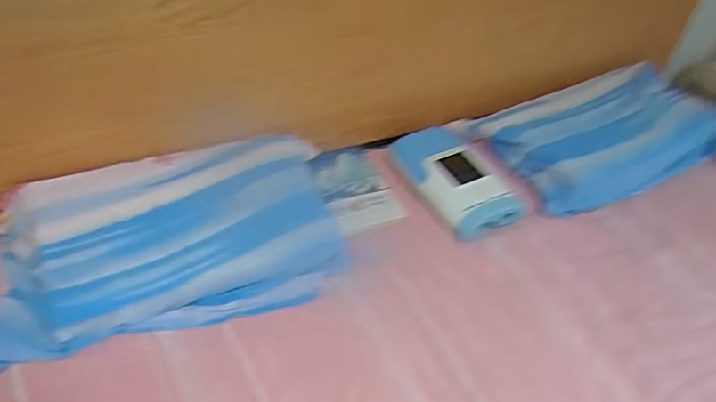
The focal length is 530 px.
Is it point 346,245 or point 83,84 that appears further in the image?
point 346,245

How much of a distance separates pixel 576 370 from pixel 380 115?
2.116ft

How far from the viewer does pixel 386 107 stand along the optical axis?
3.892 feet

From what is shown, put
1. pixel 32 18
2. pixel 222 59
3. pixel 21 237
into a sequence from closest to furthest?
pixel 32 18 < pixel 21 237 < pixel 222 59

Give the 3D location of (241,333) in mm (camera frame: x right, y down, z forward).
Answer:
(-190, 218, 847)

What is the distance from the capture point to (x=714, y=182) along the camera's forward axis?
122.1 cm

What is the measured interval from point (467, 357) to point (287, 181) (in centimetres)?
44.9

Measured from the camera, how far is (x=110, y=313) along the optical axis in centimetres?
80.6

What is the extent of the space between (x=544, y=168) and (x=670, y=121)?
1.185 feet

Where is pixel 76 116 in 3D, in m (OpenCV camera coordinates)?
(-0.465, -0.138, 0.865)

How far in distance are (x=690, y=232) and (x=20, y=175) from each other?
127.7 cm

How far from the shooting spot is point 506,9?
1.145 m

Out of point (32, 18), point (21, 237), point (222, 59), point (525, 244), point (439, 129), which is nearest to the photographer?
point (32, 18)

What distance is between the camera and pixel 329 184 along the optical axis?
3.661 ft

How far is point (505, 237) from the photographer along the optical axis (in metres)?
1.052

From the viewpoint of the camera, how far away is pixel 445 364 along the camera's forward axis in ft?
2.804

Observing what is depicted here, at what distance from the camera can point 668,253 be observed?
42.91 inches

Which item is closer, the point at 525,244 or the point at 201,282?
the point at 201,282

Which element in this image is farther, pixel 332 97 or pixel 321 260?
pixel 332 97

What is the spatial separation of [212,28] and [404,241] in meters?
0.509

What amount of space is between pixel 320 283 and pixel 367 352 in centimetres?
15.6

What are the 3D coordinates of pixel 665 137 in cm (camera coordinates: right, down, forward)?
(68.6, -13.9, 124.3)

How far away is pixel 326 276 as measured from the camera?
95.8 cm
